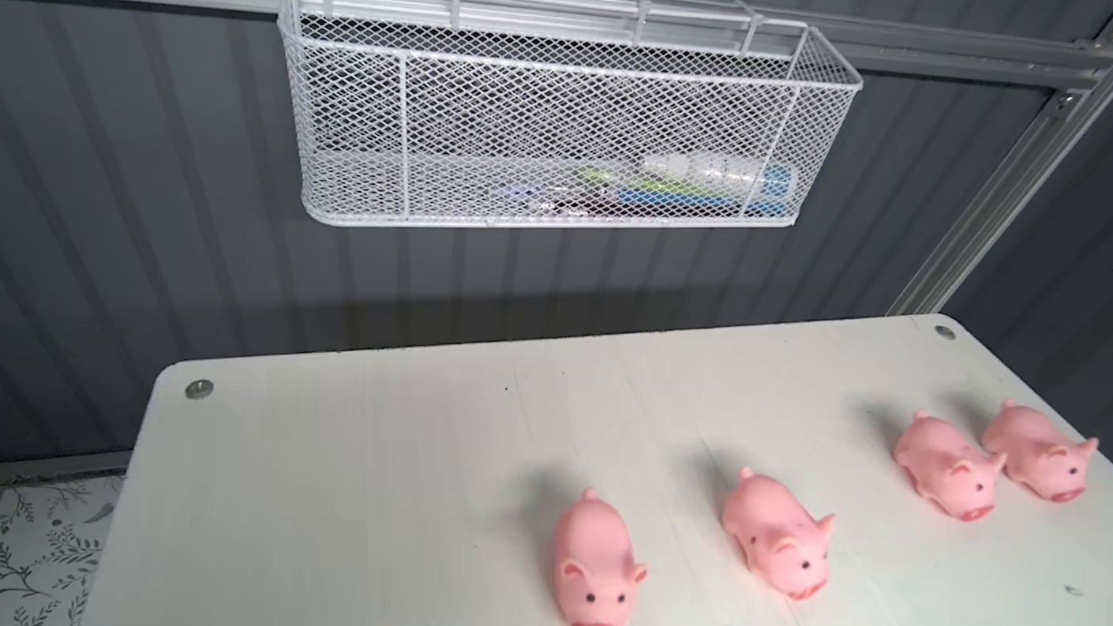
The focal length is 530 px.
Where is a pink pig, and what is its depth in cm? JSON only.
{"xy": [1047, 459], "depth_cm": 26.6}
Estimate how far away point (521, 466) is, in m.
0.25
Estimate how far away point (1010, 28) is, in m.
0.51
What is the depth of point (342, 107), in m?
0.31
